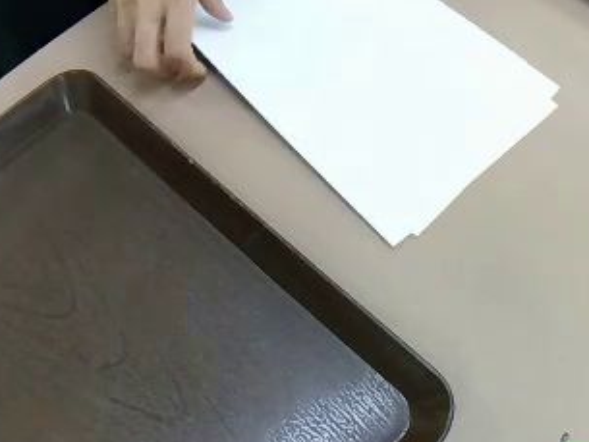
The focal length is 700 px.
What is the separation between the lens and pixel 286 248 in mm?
464

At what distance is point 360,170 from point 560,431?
0.24 m

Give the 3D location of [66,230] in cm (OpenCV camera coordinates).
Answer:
(-16.4, 0.6, 48.5)

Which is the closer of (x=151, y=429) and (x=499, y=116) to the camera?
(x=151, y=429)

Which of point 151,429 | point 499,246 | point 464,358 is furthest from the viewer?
point 499,246

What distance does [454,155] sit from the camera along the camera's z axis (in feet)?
1.78

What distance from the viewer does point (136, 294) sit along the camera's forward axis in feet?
1.53

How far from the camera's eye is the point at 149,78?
0.56m

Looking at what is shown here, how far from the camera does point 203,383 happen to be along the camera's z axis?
441mm

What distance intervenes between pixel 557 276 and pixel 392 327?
135mm

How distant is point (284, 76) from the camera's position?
567 mm

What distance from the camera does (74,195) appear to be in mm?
498

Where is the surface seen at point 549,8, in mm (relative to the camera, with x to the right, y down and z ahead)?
(246, -210, 631)

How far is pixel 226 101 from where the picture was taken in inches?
21.73

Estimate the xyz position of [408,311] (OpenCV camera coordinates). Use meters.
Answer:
(0.079, 0.063, 0.479)

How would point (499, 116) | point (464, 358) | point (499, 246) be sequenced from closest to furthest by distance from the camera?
point (464, 358)
point (499, 246)
point (499, 116)

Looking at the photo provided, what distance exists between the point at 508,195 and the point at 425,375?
0.571 ft

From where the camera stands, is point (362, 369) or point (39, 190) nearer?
point (362, 369)

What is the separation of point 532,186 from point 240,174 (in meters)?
0.23

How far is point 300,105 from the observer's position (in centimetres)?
55.4

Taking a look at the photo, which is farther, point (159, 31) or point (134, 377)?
point (159, 31)

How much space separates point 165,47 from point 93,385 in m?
0.26

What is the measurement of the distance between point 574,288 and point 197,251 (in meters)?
0.28
